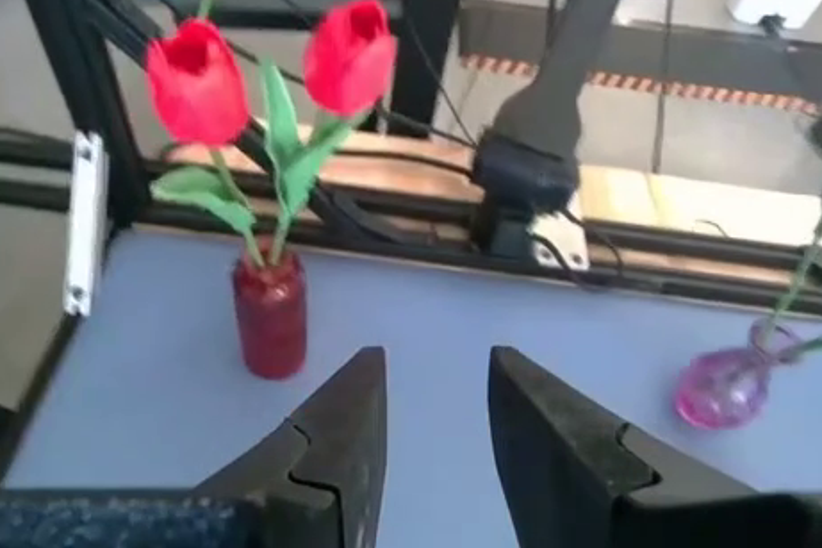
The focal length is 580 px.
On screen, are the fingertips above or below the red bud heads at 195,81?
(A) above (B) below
(B)
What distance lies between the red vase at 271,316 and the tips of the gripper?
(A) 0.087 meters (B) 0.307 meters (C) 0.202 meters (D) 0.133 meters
(B)
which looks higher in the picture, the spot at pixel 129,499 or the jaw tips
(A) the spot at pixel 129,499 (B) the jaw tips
(B)
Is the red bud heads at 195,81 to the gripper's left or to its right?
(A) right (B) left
(B)
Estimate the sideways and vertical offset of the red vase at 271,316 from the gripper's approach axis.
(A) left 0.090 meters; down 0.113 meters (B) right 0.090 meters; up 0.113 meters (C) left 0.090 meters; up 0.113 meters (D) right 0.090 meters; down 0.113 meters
(A)
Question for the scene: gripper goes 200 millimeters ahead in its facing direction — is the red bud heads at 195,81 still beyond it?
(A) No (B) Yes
(A)
